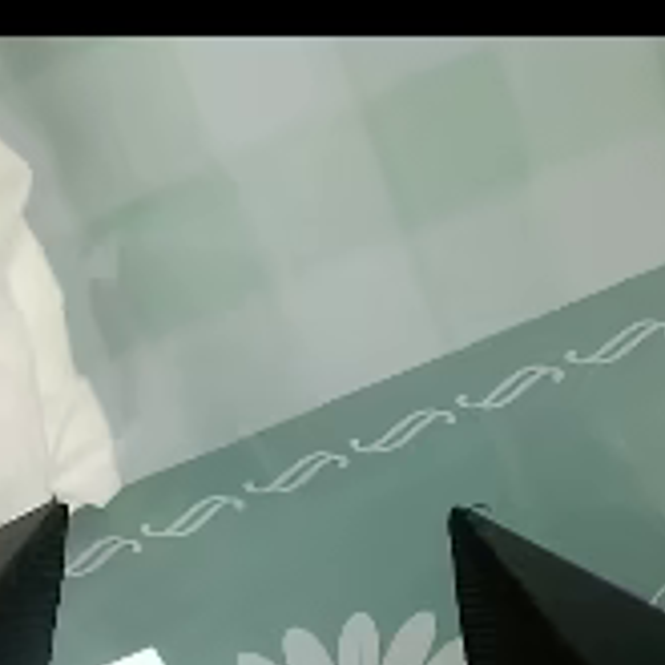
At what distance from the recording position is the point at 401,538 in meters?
0.309

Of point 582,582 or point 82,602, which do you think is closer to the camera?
point 582,582

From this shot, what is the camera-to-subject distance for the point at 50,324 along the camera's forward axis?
10.60 inches

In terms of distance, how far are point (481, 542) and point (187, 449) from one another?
0.189 meters

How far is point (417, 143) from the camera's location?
26.7 centimetres

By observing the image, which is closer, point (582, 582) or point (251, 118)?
point (582, 582)

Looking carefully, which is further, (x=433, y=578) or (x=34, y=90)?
(x=433, y=578)

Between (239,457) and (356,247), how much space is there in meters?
0.073

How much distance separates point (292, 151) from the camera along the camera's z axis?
26.3cm

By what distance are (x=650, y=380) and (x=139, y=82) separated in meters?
0.175

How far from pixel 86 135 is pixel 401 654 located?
19.6 centimetres

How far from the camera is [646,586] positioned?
329 millimetres

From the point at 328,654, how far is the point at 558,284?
14.3cm

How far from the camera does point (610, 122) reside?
0.894ft

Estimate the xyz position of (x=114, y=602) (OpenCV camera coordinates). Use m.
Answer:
(-0.069, 0.086, 0.302)

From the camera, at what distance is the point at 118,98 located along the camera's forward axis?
252 millimetres

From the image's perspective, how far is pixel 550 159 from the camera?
27.4cm

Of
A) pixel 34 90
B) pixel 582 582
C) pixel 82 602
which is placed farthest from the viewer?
pixel 82 602

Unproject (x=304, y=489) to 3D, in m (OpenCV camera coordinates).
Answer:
(-0.009, 0.049, 0.298)

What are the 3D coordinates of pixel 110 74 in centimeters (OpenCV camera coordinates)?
(-5.7, -6.6, 25.0)

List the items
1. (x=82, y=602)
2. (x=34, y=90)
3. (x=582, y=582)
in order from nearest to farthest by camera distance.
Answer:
1. (x=582, y=582)
2. (x=34, y=90)
3. (x=82, y=602)

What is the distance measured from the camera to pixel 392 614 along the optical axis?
0.318 m

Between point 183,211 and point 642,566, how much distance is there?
0.192 meters
